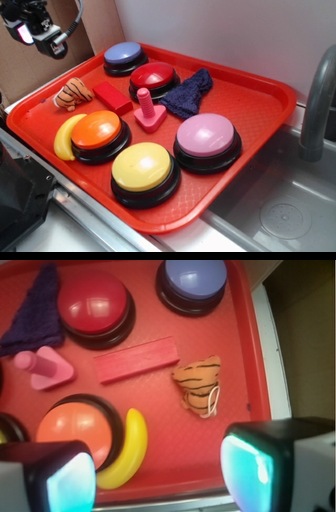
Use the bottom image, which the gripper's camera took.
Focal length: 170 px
The estimated width of the red block located at [136, 359] is 29 millimetres.
Comparing how far the pink peg located at [43, 367] and the red tray located at [174, 438] are from the camera, the farther is the red tray.
From the red block located at [136, 359] to the pink peg located at [43, 367] it is 91 millimetres.
Based on the photo, the length of the red block located at [136, 359] is estimated at 90 millimetres.
A straight line from the orange button located at [78, 423] to the yellow banana located at [128, 450] would be 55 millimetres long.
